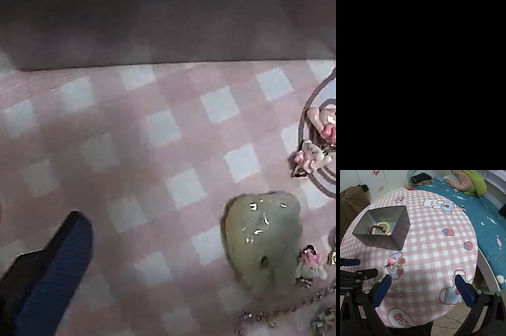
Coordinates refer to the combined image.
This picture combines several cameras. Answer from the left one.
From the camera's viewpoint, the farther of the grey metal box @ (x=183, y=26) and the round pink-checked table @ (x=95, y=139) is the round pink-checked table.
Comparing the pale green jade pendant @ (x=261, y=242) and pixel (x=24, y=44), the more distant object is the pale green jade pendant @ (x=261, y=242).
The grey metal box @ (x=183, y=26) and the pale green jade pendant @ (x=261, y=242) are 8.4 cm apart.
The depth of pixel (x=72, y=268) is 10.4 cm.
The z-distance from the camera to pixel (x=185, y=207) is 14.4 cm.
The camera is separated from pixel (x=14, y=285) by 8.4 cm.
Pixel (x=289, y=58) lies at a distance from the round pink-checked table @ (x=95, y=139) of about 8.2 cm.
